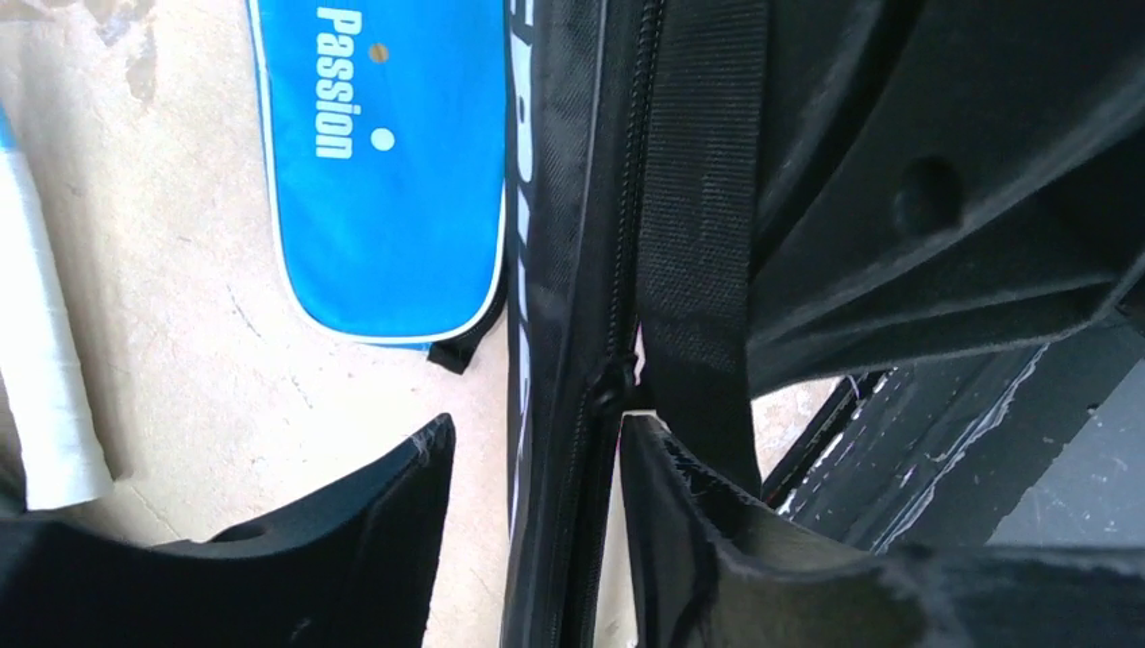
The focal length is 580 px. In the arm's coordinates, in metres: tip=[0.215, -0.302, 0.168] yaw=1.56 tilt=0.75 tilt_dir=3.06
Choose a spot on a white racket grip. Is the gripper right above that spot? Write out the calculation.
White racket grip: pixel (61, 452)
Going straight down, the gripper lands at: (550, 427)
Error right in the picture ≈ -0.221 m
Error up in the picture ≈ -0.042 m
Picture right, in the arm's axes = (cos(yaw), sin(yaw)) = (cos(1.56), sin(1.56)) = (0.011, 1.000)
Picture up, in the arm's axes = (-sin(yaw), cos(yaw)) = (-1.000, 0.011)
Move = error right * picture right + error up * picture up = -0.221 * (0.011, 1.000) + (-0.042) * (-1.000, 0.011) = (0.040, -0.221) m
Goal = tip + move = (0.215, -0.302) + (0.040, -0.221) = (0.255, -0.523) m
Distance to move = sqrt(0.040^2 + (-0.221)^2) = 0.225 m
Lined up (within 0.02 m)? 0.225 >= 0.02, so no
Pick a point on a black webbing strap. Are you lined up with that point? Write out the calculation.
Black webbing strap: pixel (701, 162)
Going straight down, the gripper lands at: (550, 427)
Error right in the picture ≈ 0.022 m
Error up in the picture ≈ 0.056 m
Picture right, in the arm's axes = (cos(yaw), sin(yaw)) = (cos(1.56), sin(1.56)) = (0.011, 1.000)
Picture up, in the arm's axes = (-sin(yaw), cos(yaw)) = (-1.000, 0.011)
Move = error right * picture right + error up * picture up = 0.022 * (0.011, 1.000) + 0.056 * (-1.000, 0.011) = (-0.056, 0.023) m
Goal = tip + move = (0.215, -0.302) + (-0.056, 0.023) = (0.159, -0.279) m
Distance to move = sqrt((-0.056)^2 + 0.023^2) = 0.061 m
Lined up (within 0.02 m)? 0.061 >= 0.02, so no
